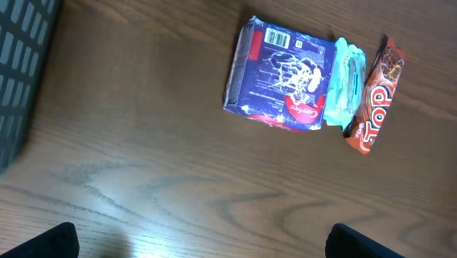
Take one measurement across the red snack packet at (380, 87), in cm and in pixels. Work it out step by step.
Physical span ≈ 18.1 cm
Opposite edges: (355, 148), (397, 47)
Apparent span = √((397 - 355)² + (148 - 47)²) = 109 px
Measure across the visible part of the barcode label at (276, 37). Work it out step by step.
Physical span ≈ 3.1 cm
Opposite edges: (266, 34), (289, 41)
Apparent span = √((289 - 266)² + (41 - 34)²) = 24 px
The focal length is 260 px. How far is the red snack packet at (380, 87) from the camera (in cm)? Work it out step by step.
Depth = focal length · physical span / apparent span = 260 · 18.1 / 109 = 43.2 cm
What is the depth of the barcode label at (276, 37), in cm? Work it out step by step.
Depth = focal length · physical span / apparent span = 260 · 3.1 / 24 = 33.6 cm
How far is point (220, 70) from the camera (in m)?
0.376
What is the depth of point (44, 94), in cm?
33.7
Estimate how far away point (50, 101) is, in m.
0.339
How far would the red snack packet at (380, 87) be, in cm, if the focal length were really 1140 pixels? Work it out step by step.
Depth = focal length · physical span / apparent span = 1140 · 18.1 / 109 = 189.3 cm
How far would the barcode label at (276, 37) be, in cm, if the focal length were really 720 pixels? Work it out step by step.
Depth = focal length · physical span / apparent span = 720 · 3.1 / 24 = 93.0 cm
